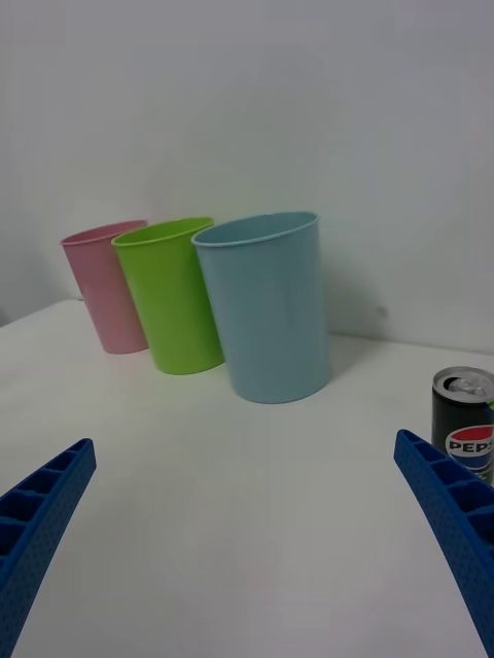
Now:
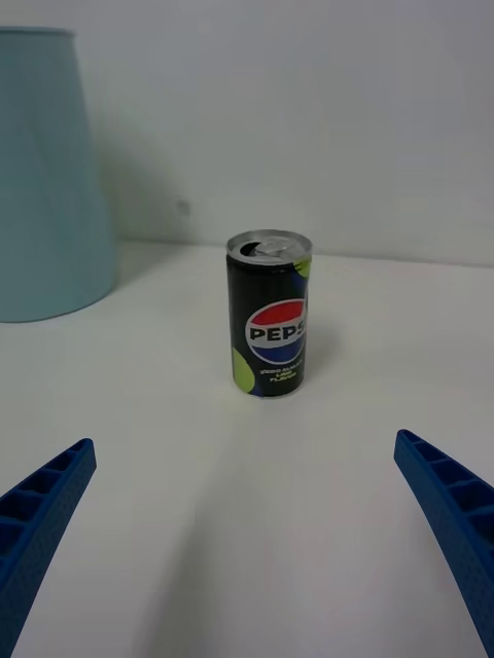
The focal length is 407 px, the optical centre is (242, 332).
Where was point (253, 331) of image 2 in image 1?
[452, 443]
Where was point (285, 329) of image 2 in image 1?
[478, 445]
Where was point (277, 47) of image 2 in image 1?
[470, 199]
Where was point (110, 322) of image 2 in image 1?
[329, 410]
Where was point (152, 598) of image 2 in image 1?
[383, 620]
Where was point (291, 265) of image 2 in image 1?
[485, 403]
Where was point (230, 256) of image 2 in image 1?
[435, 390]
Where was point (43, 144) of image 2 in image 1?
[296, 291]
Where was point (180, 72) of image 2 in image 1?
[386, 218]
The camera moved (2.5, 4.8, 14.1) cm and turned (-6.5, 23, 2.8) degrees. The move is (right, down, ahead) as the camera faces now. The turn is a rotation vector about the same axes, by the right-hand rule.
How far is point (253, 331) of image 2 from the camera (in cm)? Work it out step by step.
In image 1: (452, 443)
Lens distortion: small
Corrected for the turn = (452, 443) rotated by (6.5, -23, -2.8) degrees = (274, 380)
Shift in y = 380 - 331 = 49 px
Pixels from centre = 380 - 332 = 48 px
Depth = (focal length × move down - pixels from centre × move ahead) / shift = (407 × 4.8 - 48 × 14.1) / 49 = (1953.6 - 676.8) / 49 = 1276.8 / 49 = 26.1 cm
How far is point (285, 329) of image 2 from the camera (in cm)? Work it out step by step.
In image 1: (478, 445)
Lens distortion: small
Corrected for the turn = (478, 445) rotated by (6.5, -23, -2.8) degrees = (293, 379)
Shift in y = 379 - 329 = 50 px
Pixels from centre = 379 - 332 = 47 px
Depth = (focal length × move down - pixels from centre × move ahead) / shift = (407 × 4.8 - 47 × 14.1) / 50 = (1953.6 - 662.7) / 50 = 1290.9 / 50 = 25.8 cm
